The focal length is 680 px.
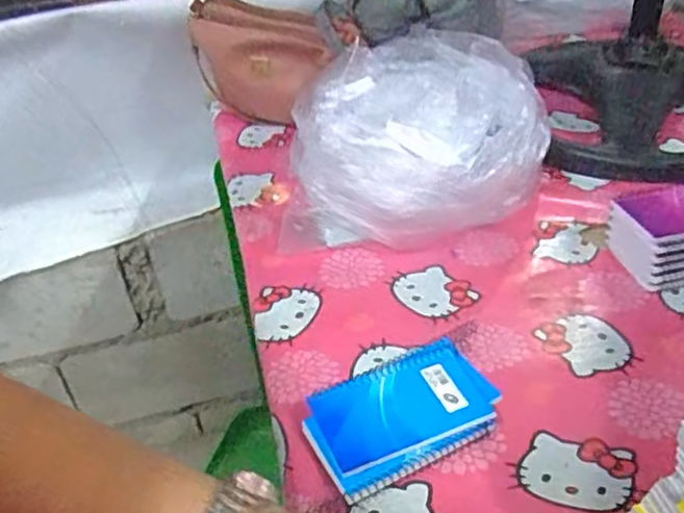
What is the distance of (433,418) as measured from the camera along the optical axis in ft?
1.733

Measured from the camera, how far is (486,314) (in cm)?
64.7

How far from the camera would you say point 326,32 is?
0.876 meters

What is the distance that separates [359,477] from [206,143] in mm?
734

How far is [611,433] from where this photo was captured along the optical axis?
524 millimetres

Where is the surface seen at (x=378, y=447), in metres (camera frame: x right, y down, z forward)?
(0.028, 0.146, 0.510)

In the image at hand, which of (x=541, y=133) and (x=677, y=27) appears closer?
(x=541, y=133)

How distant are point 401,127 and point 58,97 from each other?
568 mm

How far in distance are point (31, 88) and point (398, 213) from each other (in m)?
0.618

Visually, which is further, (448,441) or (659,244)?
(659,244)

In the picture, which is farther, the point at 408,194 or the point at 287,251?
the point at 287,251

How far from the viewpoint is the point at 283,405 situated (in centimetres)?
57.1

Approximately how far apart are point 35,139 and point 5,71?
10.6cm

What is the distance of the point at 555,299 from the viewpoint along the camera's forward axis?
662mm

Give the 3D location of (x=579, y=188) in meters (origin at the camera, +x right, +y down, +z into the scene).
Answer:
(0.286, -0.080, 0.822)

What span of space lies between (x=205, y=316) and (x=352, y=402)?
785 mm

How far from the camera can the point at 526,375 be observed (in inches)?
22.99

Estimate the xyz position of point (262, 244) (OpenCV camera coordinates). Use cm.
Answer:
(-8.8, -1.2, 77.7)

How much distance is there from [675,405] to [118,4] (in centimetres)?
82.8

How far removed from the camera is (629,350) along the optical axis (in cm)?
59.7

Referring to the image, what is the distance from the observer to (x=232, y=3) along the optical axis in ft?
3.061

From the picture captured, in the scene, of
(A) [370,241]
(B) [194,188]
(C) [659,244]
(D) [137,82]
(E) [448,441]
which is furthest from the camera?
(B) [194,188]

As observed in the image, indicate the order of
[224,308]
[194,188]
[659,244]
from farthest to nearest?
1. [224,308]
2. [194,188]
3. [659,244]
